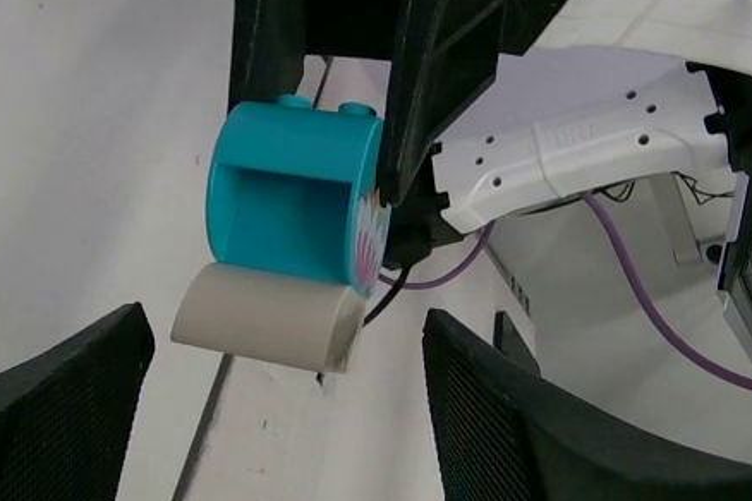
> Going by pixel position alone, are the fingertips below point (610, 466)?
No.
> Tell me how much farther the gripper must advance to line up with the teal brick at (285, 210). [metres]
The teal brick at (285, 210): 0.014 meters.
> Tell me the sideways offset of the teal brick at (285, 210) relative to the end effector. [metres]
Close to 0.001 meters right.
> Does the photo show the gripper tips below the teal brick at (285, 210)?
Yes.
